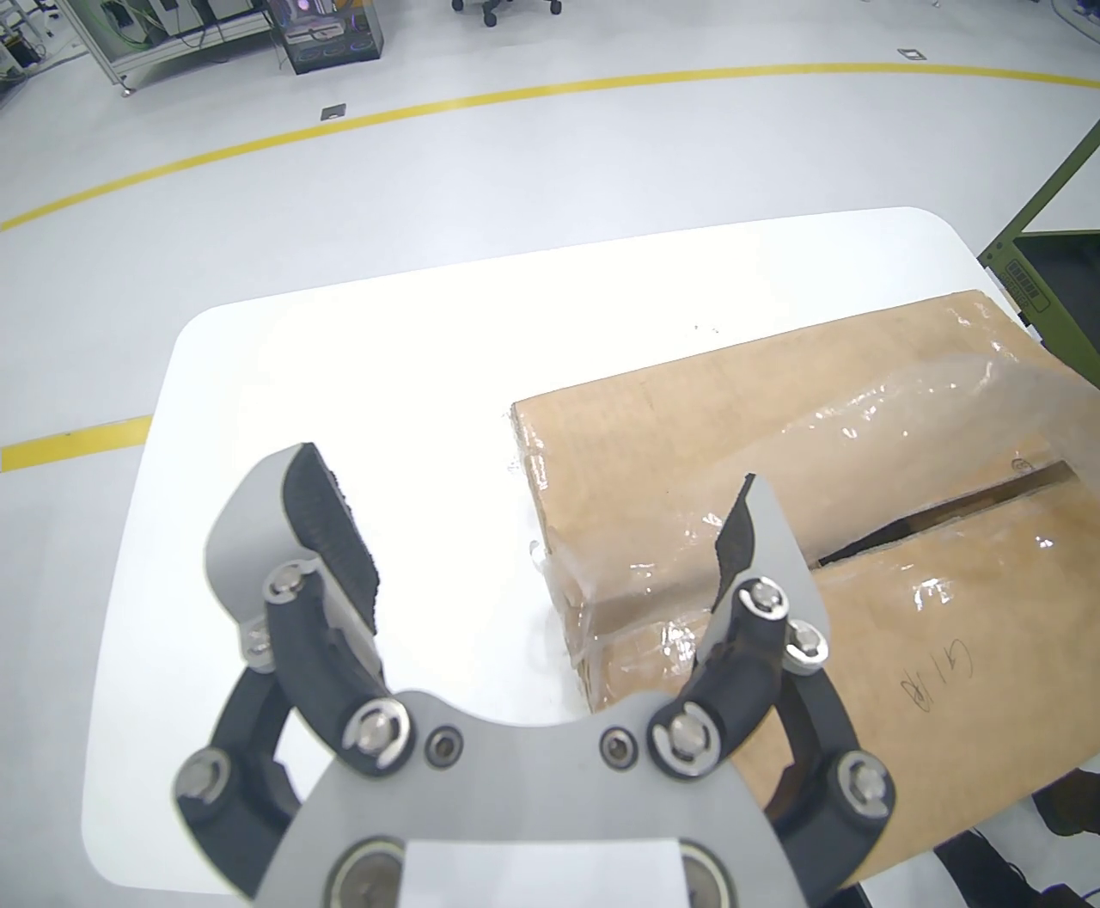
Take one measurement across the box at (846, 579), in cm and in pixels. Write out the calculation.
Real size ~ 24.5 cm
Endpoints: (786, 335), (914, 853)
Size in the image = sqrt((914 - 786)**2 + (853 - 335)**2) = 534 px
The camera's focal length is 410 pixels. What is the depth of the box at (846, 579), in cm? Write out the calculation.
Distance = focal length * real size / size in the image = 410 * 24.5 / 534 = 18.8 cm
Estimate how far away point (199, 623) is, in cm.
35.3
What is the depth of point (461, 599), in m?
0.349
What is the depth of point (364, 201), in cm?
148.0
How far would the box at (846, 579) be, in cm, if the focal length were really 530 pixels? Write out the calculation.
Distance = focal length * real size / size in the image = 530 * 24.5 / 534 = 24.3 cm
